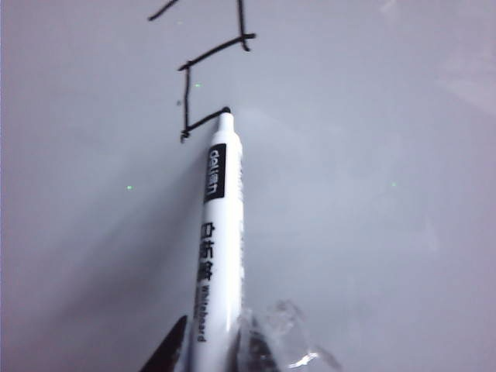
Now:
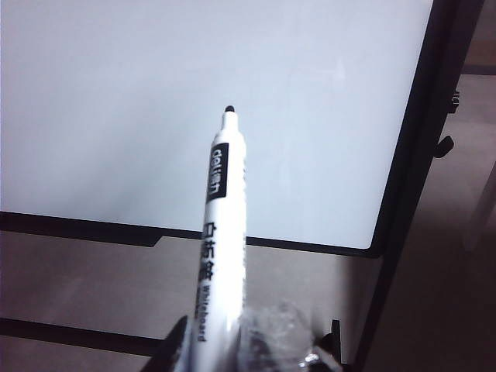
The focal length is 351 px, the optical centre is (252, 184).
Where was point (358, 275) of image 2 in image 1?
out of view
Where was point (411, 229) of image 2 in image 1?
out of view
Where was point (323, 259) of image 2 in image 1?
out of view
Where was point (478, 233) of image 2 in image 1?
out of view
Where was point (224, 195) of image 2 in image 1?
moved
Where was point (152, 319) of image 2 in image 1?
out of view
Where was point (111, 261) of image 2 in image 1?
out of view
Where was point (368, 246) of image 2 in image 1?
out of view
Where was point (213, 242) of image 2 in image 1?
moved
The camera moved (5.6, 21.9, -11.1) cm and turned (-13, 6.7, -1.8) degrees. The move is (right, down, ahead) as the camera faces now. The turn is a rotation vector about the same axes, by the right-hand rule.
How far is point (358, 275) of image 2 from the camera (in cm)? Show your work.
Match in image 1: out of view, so can't triangulate
Estimated depth ~ 144.2 cm
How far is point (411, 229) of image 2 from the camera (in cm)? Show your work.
Match in image 1: out of view, so can't triangulate
Estimated depth ~ 148.5 cm
